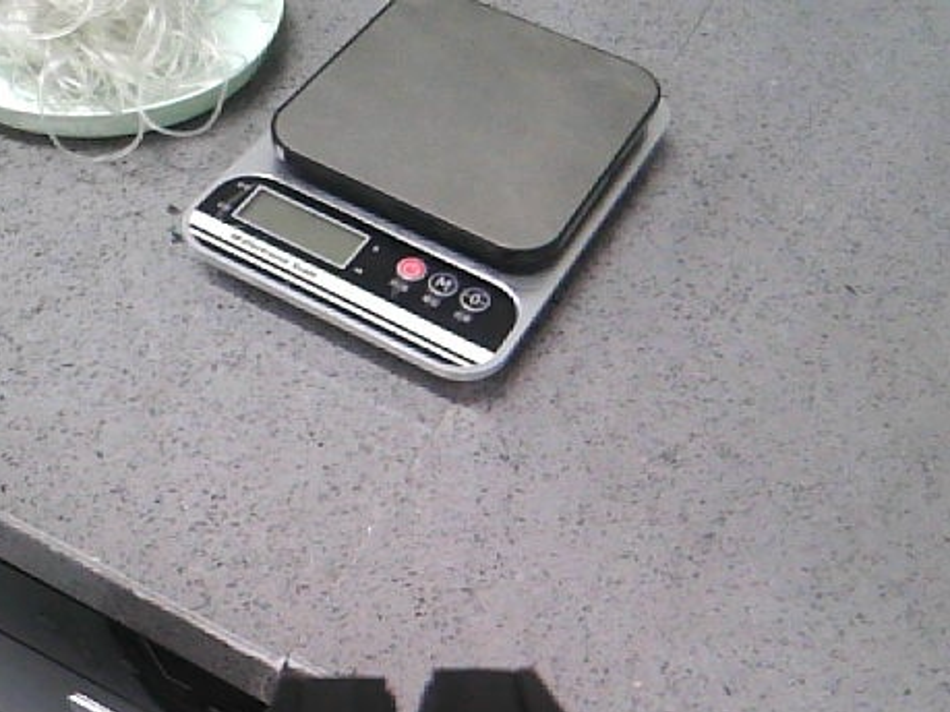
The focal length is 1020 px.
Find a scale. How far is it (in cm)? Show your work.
Pixel: (435, 181)
Endpoints: (305, 84), (573, 264)
Span in pixels = sqrt((573 - 305)**2 + (264 - 84)**2) = 323 px
Physical span ~ 14.2 cm
Distance = focal length * physical span / span in pixels = 1020 * 14.2 / 323 = 44.8 cm
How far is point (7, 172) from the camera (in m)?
0.455
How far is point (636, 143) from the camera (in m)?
0.454
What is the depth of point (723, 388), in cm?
41.5
